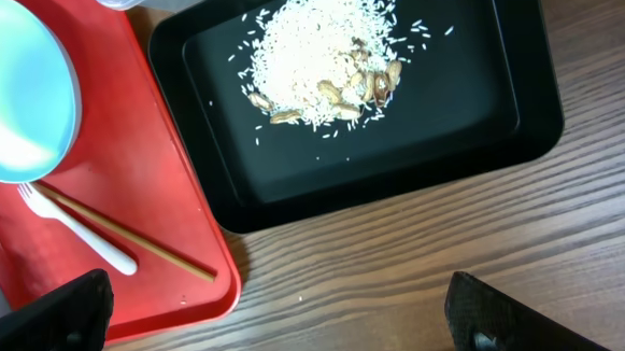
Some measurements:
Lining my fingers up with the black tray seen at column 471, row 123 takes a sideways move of 153 mm right.
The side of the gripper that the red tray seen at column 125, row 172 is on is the left.
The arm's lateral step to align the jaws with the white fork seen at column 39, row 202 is 262 mm left.
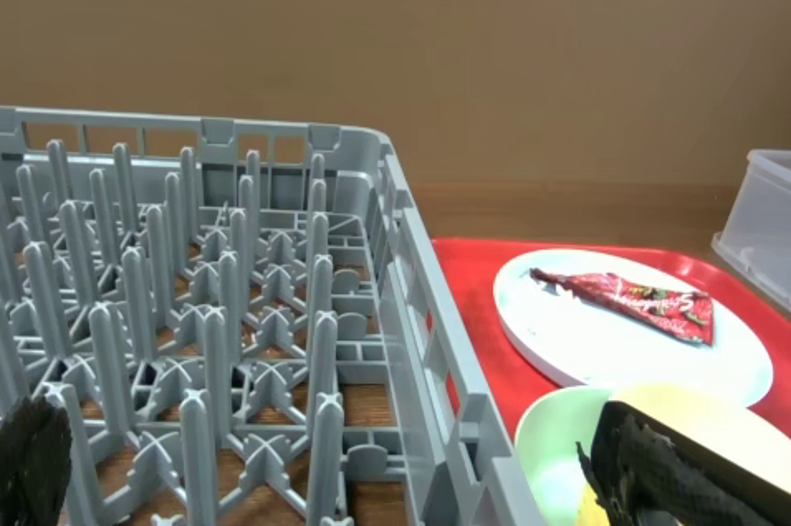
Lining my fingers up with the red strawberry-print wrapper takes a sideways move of 265 mm right.
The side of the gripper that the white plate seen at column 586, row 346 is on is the right.
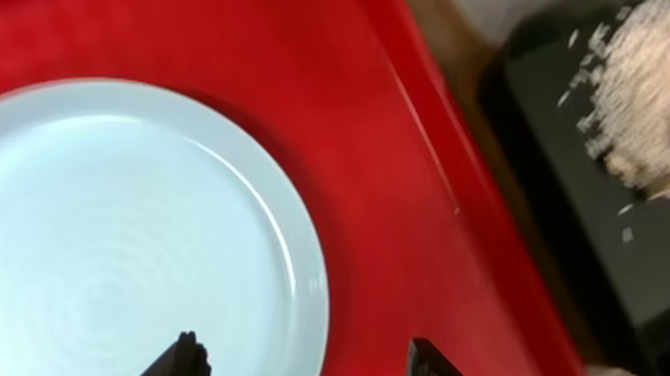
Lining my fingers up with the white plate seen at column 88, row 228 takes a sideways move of 93 mm left.
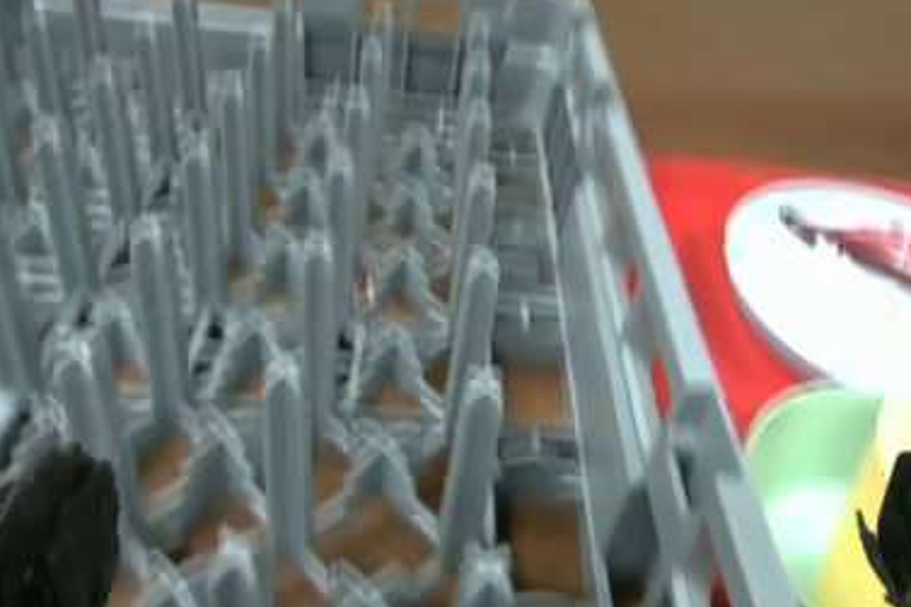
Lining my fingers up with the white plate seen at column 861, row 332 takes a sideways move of 179 mm right.
